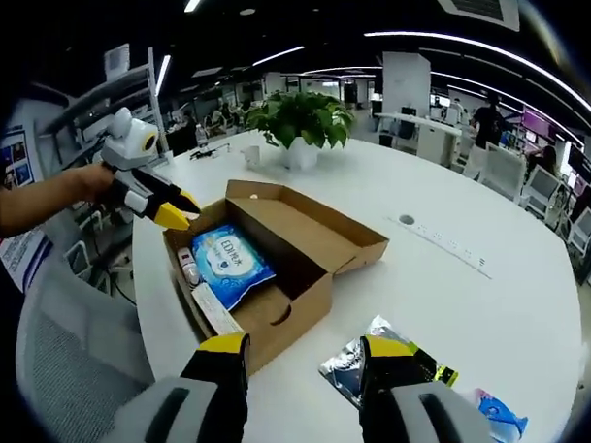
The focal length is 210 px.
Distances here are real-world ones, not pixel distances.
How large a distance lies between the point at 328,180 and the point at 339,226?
286 mm

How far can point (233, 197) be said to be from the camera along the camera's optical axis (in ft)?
1.406

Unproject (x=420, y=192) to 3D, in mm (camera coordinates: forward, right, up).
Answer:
(555, 390, 100)

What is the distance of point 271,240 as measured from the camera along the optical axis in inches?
12.35

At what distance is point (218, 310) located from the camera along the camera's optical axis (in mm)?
222

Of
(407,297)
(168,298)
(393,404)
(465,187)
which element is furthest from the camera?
(465,187)

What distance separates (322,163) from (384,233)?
1.526 ft

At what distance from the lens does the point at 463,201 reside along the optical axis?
50.9cm

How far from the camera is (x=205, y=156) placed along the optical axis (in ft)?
3.749

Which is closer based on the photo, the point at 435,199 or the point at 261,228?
the point at 261,228

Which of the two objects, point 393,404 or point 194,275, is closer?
point 393,404

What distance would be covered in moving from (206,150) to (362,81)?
555.4 centimetres

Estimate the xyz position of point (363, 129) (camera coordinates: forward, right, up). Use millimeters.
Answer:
(4255, 1546, 2179)

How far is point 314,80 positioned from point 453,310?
6686mm

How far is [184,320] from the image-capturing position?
277 millimetres

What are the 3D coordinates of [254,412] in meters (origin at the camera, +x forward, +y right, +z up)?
(0.161, -0.052, -0.226)

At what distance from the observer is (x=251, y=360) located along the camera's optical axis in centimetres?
18.6

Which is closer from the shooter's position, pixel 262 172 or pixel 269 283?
pixel 269 283

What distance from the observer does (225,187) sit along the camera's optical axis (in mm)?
686

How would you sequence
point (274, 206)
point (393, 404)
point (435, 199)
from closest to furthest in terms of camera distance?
point (393, 404) < point (274, 206) < point (435, 199)

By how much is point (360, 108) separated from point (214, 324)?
623.6 centimetres

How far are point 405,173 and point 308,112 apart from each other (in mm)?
417

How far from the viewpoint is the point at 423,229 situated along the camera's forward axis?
41.0 cm
